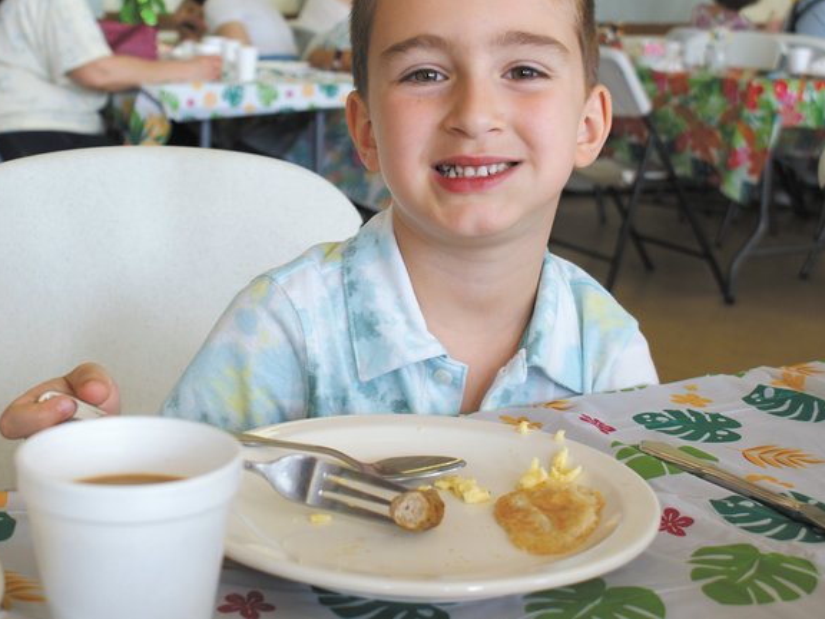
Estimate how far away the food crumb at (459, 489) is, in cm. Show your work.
Edges: (442, 478), (488, 502)
True size parallel to the image plane ≈ 2.8 cm
Size in the image = sqrt((488 - 442)^2 + (502 - 478)^2) = 52 px
Focal length ≈ 1170 px
Depth = focal length * true size / size in the image = 1170 * 2.8 / 52 = 63.0 cm
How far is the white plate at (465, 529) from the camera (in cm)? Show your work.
Edges: (229, 510), (663, 510)
True size parallel to the image plane ≈ 21.3 cm
Size in the image = 663 - 229 = 434 px
Depth = focal length * true size / size in the image = 1170 * 21.3 / 434 = 57.4 cm
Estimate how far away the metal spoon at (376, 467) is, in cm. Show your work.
Edges: (238, 440), (465, 466)
True size parallel to the image plane ≈ 12.5 cm
Size in the image = sqrt((465 - 238)^2 + (466 - 440)^2) = 228 px
Depth = focal length * true size / size in the image = 1170 * 12.5 / 228 = 64.1 cm
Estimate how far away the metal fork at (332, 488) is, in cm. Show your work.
Edges: (244, 461), (389, 509)
True size parallel to the image plane ≈ 7.9 cm
Size in the image = sqrt((389 - 244)^2 + (509 - 461)^2) = 153 px
Depth = focal length * true size / size in the image = 1170 * 7.9 / 153 = 60.4 cm
